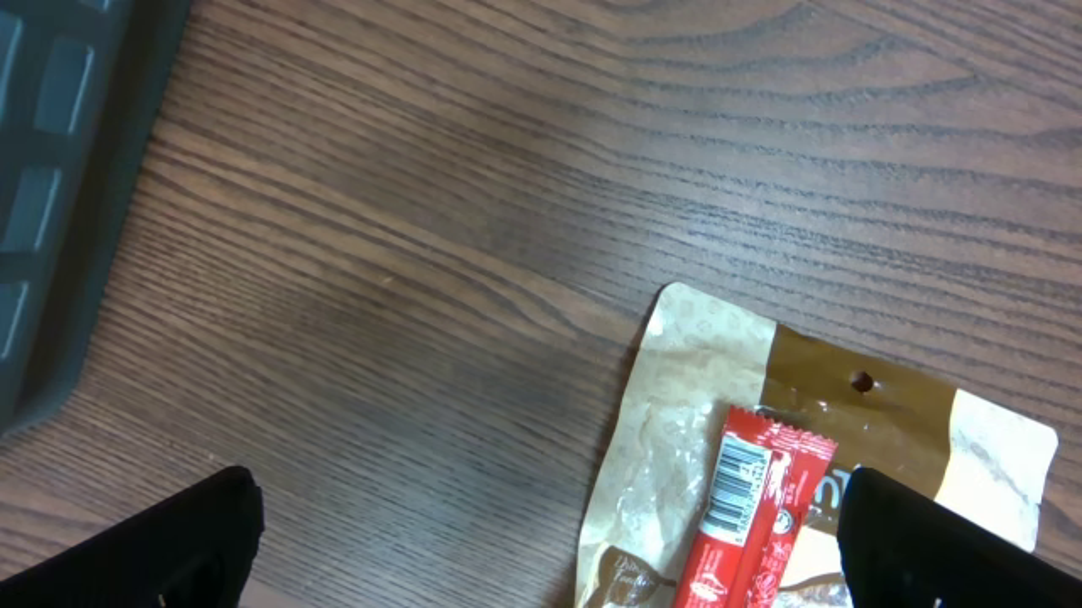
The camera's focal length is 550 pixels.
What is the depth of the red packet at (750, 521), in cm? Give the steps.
Real span ≈ 2.8 cm
Opposite edges: (708, 508), (795, 535)
Span in the image = √((795 - 708)² + (535 - 508)²) = 91 px
Depth = focal length × real span / span in the image = 550 × 2.8 / 91 = 16.9 cm
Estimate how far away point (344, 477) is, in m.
0.215
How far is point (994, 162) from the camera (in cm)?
18.9
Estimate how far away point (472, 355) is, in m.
0.206
